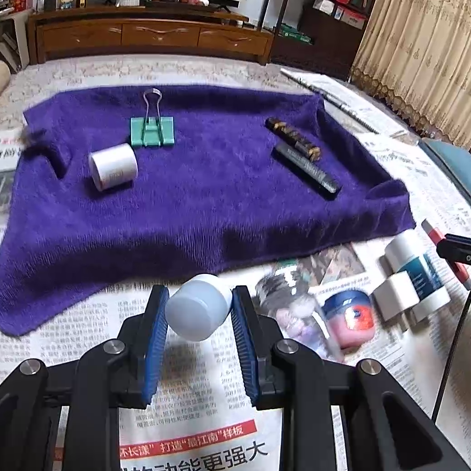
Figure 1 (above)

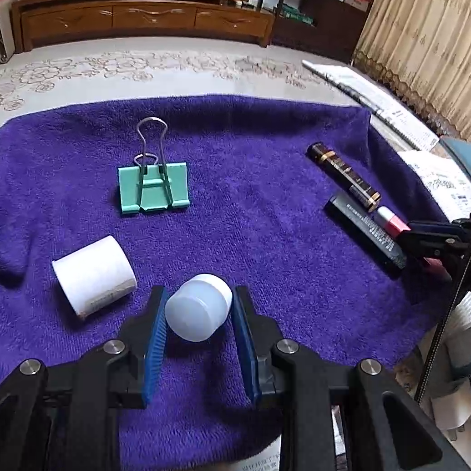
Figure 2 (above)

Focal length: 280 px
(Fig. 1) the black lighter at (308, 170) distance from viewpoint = 254 millimetres.
